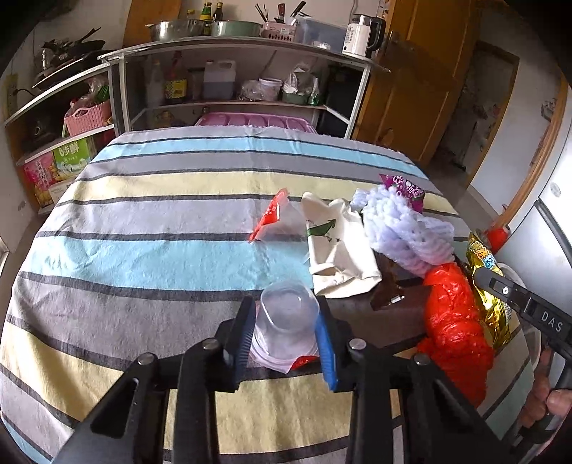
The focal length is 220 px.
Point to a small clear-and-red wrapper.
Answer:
[274,218]

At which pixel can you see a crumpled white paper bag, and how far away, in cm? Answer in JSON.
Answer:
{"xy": [336, 250], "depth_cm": 13.4}

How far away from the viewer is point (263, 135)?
1.025 feet

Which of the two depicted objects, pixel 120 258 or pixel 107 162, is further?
pixel 107 162

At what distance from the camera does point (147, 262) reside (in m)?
0.140

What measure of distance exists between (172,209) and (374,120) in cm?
122.4

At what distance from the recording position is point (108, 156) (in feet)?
0.761

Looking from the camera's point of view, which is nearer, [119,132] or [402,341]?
[402,341]

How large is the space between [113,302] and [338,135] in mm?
1219

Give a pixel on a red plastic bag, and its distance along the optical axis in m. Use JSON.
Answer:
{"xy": [454, 321], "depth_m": 0.103}

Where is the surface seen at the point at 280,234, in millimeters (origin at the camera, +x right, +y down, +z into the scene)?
(-2, -9, 180)

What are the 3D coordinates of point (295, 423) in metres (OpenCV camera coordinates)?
(0.007, 0.096, 0.090)

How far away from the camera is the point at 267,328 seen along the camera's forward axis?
12.2 centimetres

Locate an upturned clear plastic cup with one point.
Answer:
[286,321]

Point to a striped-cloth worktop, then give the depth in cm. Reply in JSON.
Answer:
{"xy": [150, 250], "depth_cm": 14.8}

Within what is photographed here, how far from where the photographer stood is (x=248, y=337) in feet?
0.303

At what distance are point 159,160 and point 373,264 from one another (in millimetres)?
266

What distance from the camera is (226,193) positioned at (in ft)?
0.673

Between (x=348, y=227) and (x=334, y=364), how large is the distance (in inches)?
4.24

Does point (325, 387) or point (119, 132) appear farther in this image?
point (119, 132)

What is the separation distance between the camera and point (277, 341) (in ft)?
0.388

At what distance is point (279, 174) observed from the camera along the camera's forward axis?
0.242 m
